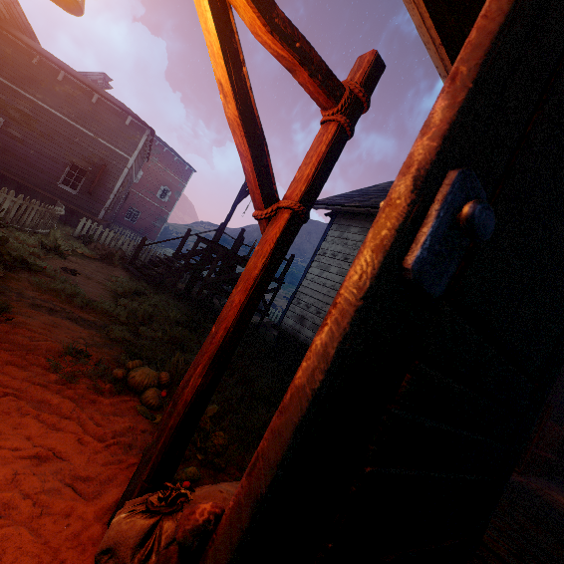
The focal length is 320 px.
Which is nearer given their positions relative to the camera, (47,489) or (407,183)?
(407,183)

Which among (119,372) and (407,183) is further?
(119,372)

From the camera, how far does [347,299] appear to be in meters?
0.67

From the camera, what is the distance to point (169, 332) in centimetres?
597

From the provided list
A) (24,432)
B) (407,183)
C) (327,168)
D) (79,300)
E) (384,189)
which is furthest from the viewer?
(384,189)

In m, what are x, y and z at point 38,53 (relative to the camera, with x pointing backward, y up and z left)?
(-16.97, 11.41, 12.11)

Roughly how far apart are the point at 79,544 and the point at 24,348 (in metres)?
2.52

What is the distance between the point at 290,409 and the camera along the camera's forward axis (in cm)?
66

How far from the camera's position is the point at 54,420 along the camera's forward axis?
8.62ft

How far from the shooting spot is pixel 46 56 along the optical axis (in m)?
17.2

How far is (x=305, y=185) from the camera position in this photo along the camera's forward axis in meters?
1.99

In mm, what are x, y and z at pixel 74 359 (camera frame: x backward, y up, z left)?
(-3773, -895, 2377)

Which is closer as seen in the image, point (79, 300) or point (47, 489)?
point (47, 489)

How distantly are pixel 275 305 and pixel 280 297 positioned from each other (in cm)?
793

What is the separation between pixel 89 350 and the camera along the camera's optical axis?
417cm

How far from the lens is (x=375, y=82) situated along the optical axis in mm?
2094

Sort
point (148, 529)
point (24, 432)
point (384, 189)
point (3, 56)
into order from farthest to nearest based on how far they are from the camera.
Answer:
point (3, 56)
point (384, 189)
point (24, 432)
point (148, 529)

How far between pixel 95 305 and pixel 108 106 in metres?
17.5

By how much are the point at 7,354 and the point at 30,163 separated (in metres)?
19.1

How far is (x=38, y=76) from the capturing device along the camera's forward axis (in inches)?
680

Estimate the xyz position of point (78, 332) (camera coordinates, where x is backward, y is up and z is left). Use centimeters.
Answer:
(-463, -72, 285)

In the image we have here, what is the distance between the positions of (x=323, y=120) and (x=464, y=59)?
4.81ft

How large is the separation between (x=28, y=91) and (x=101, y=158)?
4.13 meters
